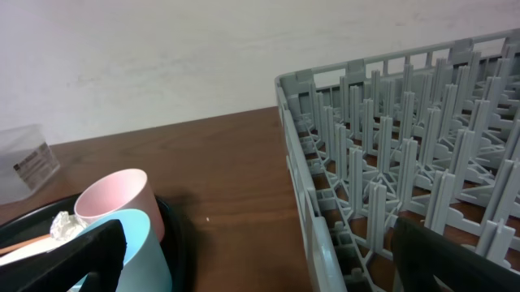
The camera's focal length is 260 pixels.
Distance of the light-blue cup from the gripper fingertips?
=> 162 mm.
